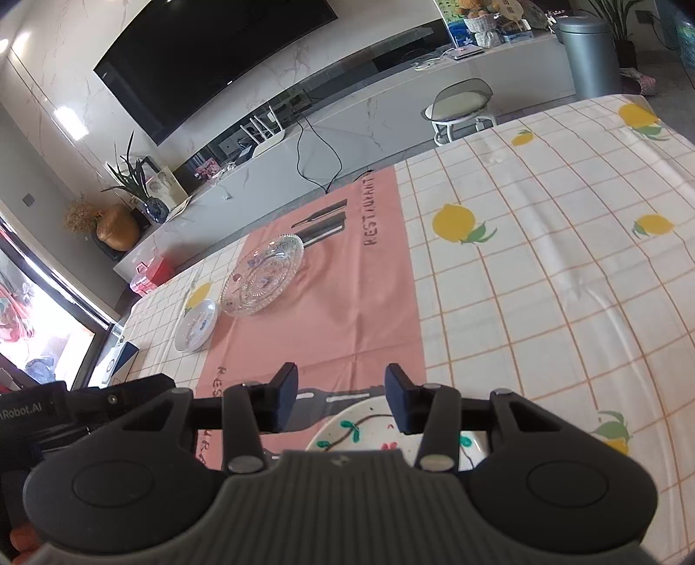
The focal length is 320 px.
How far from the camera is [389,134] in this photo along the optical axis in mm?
1340

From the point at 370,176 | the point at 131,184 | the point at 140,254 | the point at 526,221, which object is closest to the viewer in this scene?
the point at 526,221

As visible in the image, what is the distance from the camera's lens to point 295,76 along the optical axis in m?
1.37

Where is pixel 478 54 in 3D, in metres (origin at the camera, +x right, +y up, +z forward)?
(0.580, 1.015, 1.016)

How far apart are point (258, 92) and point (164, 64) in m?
0.55

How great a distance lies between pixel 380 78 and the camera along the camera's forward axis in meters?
1.34

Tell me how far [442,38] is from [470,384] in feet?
5.53

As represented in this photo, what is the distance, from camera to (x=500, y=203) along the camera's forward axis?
0.32 metres

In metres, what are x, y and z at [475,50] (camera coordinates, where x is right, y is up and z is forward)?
(0.588, 1.069, 1.050)

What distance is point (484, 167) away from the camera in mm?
366

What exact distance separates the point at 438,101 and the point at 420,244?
0.95 metres

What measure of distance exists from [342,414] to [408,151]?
54.27 inches

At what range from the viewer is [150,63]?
3.804 ft

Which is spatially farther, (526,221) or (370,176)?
(370,176)

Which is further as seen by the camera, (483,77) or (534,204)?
(483,77)

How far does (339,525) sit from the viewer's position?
0.04m

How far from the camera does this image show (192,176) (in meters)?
1.82

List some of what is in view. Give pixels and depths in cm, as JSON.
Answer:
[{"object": "painted plate", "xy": [369, 426], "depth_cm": 23.1}]
